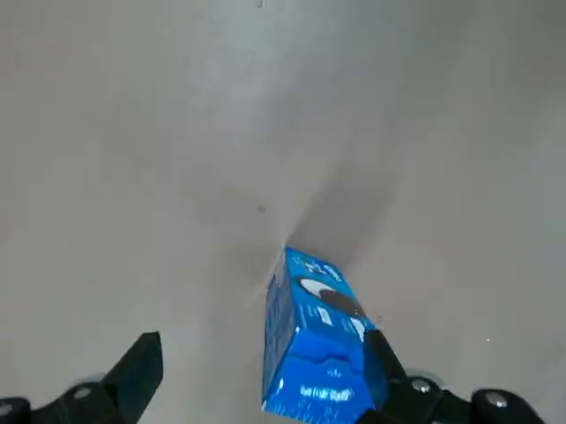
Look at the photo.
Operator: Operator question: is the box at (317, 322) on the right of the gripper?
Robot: Yes.
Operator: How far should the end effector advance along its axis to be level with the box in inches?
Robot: 1.7 inches.
